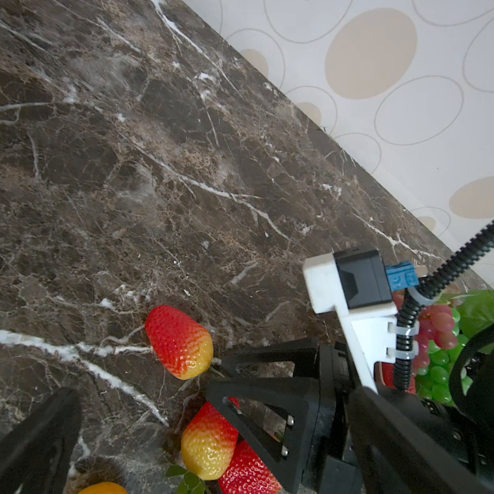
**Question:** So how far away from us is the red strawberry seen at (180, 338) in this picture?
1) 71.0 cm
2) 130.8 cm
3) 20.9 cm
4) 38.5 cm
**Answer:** 3)

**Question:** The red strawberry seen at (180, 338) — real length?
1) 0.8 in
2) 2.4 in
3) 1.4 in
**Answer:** 2)

